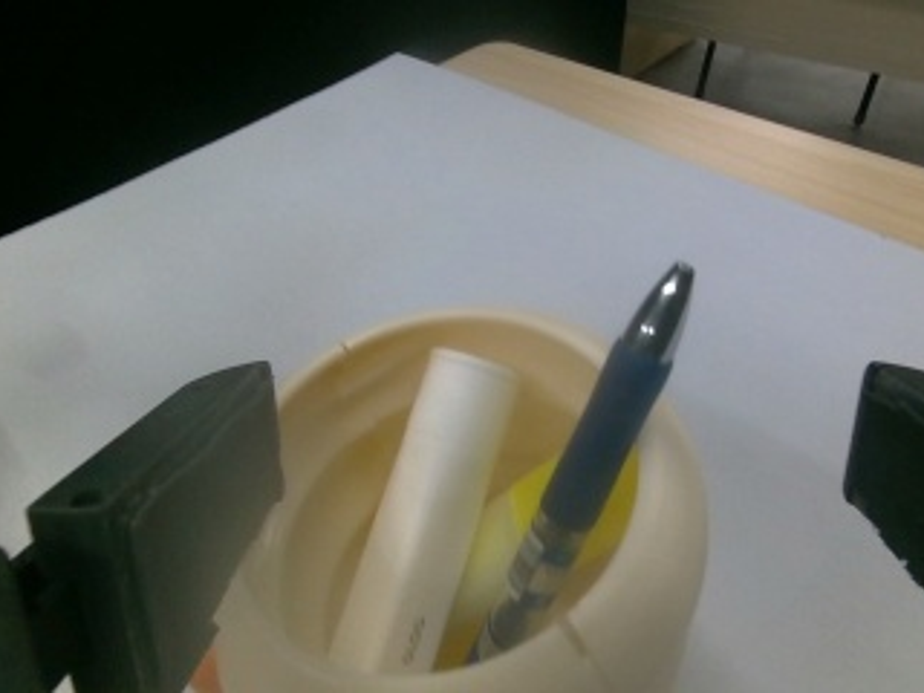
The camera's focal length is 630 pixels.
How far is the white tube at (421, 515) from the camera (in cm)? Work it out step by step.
True size ≈ 2.3 cm
Edges: (382, 502), (472, 532)
Apparent size = sqrt((472 - 382)^2 + (532 - 502)^2) = 95 px
Depth = focal length * true size / apparent size = 630 * 2.3 / 95 = 15.3 cm
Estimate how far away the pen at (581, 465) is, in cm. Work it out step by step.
True size ≈ 1.0 cm
Edges: (564, 457), (614, 481)
Apparent size = sqrt((614 - 564)^2 + (481 - 457)^2) = 55 px
Depth = focal length * true size / apparent size = 630 * 1.0 / 55 = 11.5 cm
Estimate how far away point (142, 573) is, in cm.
6.1
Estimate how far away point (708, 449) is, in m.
0.227
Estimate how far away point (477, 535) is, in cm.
15.4
